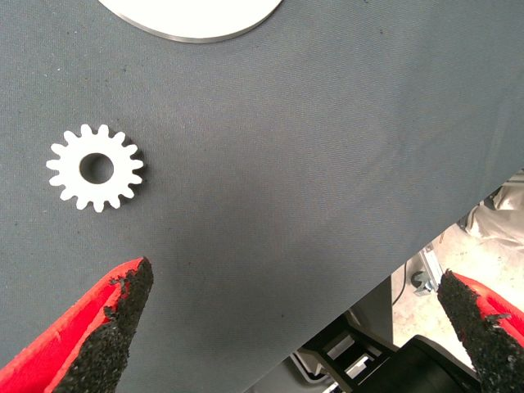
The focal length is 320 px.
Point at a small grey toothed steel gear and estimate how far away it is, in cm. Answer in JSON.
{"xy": [90, 143], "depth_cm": 14.7}
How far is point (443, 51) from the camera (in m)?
0.232
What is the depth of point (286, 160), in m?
0.202
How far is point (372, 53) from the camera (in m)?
0.215
